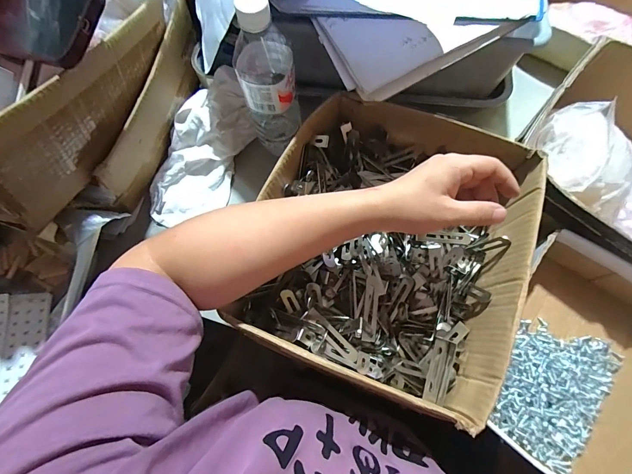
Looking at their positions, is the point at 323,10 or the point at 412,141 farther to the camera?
the point at 412,141

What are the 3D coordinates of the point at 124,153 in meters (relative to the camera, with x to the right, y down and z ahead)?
(-0.236, -0.103, 0.401)

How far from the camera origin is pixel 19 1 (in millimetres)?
359

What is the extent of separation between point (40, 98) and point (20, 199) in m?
0.098

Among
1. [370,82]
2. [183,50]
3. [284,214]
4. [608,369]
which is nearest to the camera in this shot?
[284,214]

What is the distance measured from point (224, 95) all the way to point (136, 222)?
9.26 inches

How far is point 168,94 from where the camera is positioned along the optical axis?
1.520ft

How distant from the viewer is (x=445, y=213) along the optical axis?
11.03 inches

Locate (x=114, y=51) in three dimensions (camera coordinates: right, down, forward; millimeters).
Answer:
(-218, -201, 352)

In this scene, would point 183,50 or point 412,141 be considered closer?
point 412,141

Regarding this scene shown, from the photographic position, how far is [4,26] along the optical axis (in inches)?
14.23

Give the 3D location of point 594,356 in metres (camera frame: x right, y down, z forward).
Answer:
(0.339, 0.145, 0.395)

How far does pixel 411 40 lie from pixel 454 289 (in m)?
0.292

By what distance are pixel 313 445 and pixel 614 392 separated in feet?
1.203

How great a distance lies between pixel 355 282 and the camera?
37.3cm

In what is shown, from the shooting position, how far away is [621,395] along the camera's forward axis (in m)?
0.371

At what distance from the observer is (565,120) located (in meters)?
0.410

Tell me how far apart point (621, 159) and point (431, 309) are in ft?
0.947

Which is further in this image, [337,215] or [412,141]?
[412,141]

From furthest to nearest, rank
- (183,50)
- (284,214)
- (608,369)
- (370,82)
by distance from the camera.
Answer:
(183,50) → (608,369) → (370,82) → (284,214)

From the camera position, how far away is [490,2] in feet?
1.157

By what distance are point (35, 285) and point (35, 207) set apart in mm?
121

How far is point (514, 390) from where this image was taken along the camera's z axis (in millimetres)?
380
